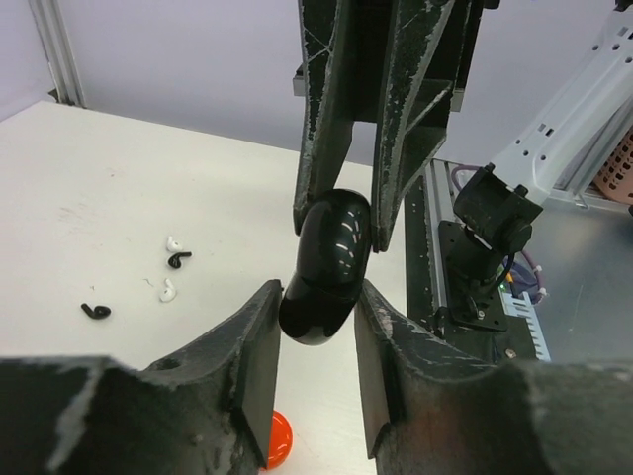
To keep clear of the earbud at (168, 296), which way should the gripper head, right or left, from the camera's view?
right
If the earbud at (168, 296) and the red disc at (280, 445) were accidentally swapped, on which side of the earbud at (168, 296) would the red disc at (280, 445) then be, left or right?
left
